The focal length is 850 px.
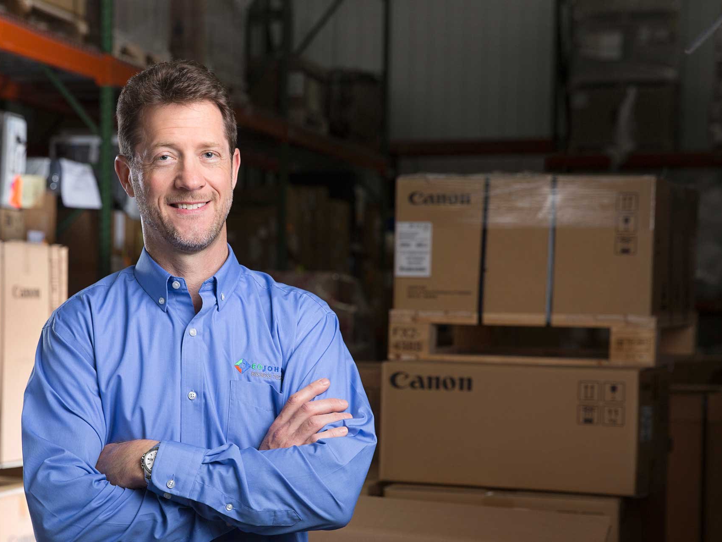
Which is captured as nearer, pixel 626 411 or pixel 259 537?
pixel 259 537

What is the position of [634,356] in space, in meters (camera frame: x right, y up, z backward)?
(1.03, -0.32, -3.19)

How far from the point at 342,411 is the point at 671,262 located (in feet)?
7.17

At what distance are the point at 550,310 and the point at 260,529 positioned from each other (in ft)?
6.16

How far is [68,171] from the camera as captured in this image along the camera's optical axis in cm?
468

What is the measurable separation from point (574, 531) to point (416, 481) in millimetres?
972

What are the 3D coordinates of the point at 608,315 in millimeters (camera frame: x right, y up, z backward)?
(930, -166, -3203)

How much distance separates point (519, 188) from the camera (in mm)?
3299

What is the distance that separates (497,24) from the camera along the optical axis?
10307mm

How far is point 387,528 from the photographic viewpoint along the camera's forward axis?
8.24ft

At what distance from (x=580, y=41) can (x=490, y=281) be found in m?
5.66

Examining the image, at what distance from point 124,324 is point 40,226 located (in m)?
2.71

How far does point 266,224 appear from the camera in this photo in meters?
7.07

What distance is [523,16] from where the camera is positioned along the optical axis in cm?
1026

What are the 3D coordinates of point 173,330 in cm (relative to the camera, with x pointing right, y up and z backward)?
(-39, -12, -179)

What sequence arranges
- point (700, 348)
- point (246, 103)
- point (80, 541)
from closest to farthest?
point (80, 541), point (246, 103), point (700, 348)

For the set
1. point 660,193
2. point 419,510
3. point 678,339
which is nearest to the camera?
point 419,510

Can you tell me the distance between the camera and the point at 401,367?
11.1 feet

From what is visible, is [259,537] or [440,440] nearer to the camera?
[259,537]

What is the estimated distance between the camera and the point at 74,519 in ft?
5.18

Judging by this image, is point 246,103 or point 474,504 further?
point 246,103

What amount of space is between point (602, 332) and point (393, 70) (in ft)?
14.2

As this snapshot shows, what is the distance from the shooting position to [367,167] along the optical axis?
9.05 metres
